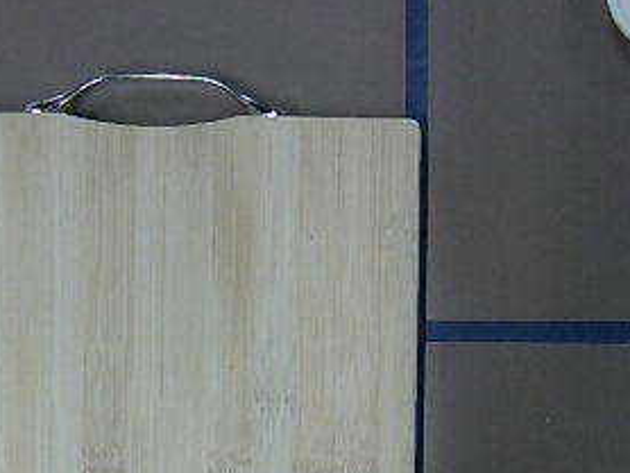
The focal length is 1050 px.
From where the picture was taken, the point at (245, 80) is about 49.3 cm away.
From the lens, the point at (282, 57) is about 49.2 cm away.
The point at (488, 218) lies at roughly 47.8 cm from the camera.
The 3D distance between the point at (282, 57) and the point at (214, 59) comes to 3.1 cm.
